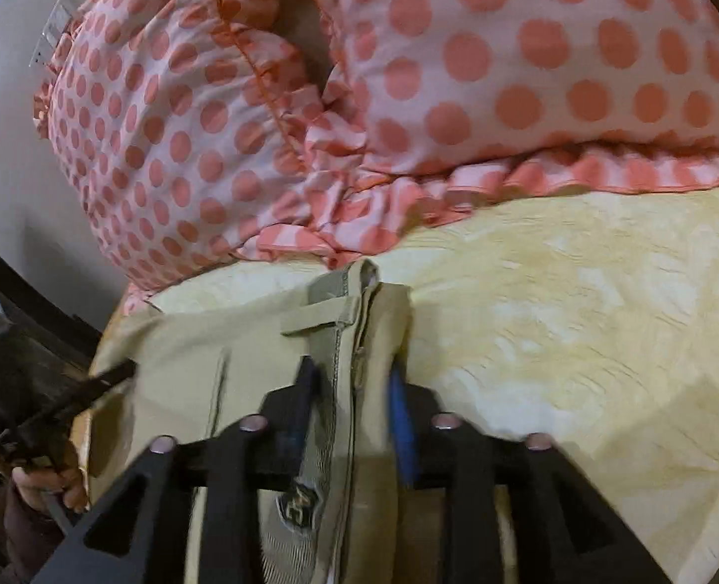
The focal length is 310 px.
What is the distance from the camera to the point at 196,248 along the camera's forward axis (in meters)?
0.285

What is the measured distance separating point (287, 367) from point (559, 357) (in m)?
0.128

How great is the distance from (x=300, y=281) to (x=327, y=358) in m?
0.100

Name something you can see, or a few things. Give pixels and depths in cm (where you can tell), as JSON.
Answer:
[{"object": "pale yellow bedspread", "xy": [576, 322], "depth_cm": 11.4}, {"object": "plain pale wall", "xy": [8, 173]}, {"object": "white socket plate", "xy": [51, 31]}]

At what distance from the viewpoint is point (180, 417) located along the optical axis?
0.178 m

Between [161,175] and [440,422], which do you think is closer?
[440,422]

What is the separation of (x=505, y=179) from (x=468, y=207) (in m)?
0.031

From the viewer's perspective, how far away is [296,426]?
0.254 ft

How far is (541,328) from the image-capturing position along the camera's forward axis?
0.122 meters

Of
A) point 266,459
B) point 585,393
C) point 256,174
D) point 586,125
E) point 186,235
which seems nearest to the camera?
point 266,459

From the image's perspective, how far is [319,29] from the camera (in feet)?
0.683

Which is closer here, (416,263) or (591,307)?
(591,307)

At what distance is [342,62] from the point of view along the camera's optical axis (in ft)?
0.604

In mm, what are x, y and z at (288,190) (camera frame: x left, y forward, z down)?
(56, 229, -80)

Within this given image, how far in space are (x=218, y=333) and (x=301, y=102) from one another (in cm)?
20.3

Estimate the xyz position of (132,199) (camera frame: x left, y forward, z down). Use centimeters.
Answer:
(25.7, 26.7, -10.6)

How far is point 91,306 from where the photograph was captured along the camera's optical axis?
2.742 feet

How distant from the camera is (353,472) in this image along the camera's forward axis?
0.296ft
